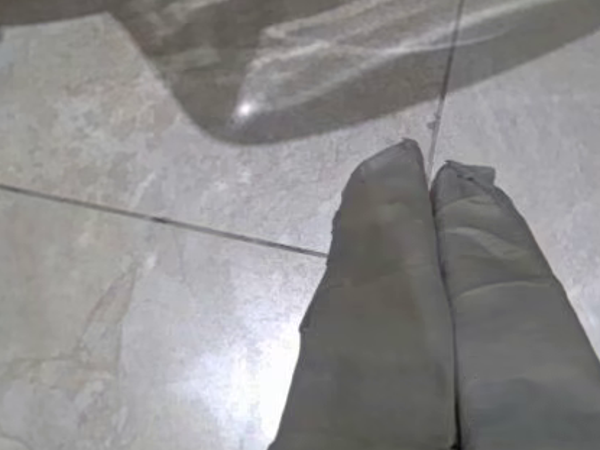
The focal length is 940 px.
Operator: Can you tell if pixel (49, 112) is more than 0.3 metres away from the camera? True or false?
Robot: True
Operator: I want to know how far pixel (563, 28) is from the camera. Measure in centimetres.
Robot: About 68.5 centimetres
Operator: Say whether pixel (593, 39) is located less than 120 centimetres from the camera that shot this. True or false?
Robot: True
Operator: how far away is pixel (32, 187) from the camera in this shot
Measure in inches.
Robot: About 26.8 inches
